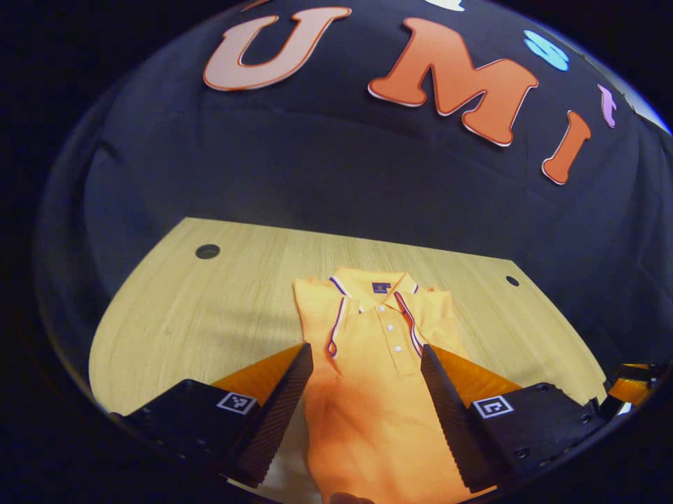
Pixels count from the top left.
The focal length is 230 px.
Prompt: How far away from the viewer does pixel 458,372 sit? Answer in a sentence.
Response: Pixel 458,372 sits about 9.4 centimetres away.

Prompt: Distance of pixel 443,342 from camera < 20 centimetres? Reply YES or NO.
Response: NO.

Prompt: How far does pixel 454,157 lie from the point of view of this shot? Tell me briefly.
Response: 42.7 centimetres, roughly.

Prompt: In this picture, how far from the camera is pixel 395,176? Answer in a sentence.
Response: It's roughly 47.7 centimetres from the lens.

